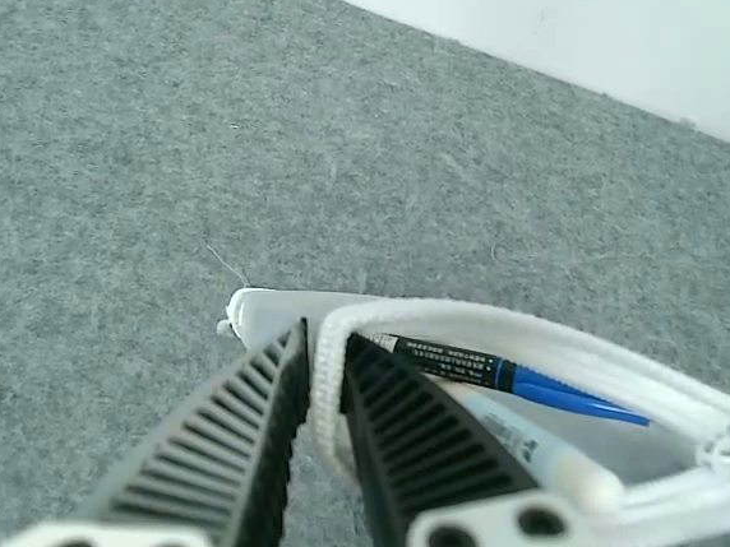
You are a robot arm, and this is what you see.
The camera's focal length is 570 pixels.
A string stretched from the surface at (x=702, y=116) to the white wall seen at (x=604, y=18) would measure 12.9 cm.
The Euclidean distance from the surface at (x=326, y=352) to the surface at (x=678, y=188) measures 44.1 cm.
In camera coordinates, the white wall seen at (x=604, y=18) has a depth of 46.1 cm.
